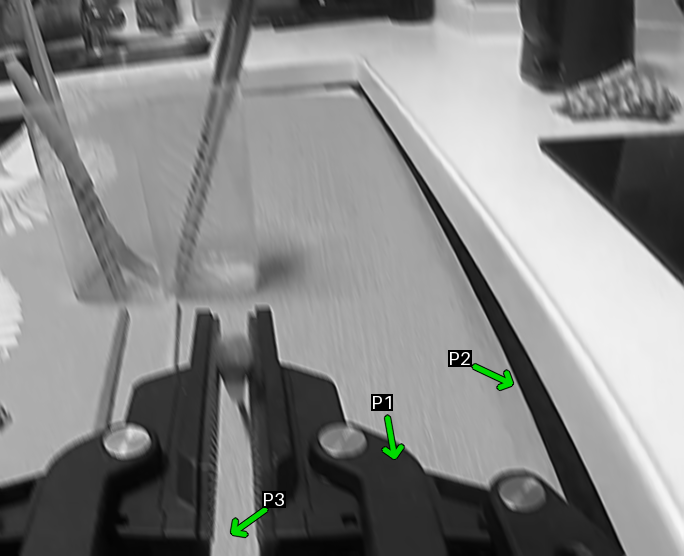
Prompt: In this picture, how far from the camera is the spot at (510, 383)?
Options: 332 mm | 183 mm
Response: 332 mm

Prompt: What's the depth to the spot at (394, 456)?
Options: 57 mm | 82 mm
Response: 82 mm

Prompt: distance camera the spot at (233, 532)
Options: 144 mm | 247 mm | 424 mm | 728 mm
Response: 247 mm

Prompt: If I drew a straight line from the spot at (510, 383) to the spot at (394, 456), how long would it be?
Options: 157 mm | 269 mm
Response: 269 mm

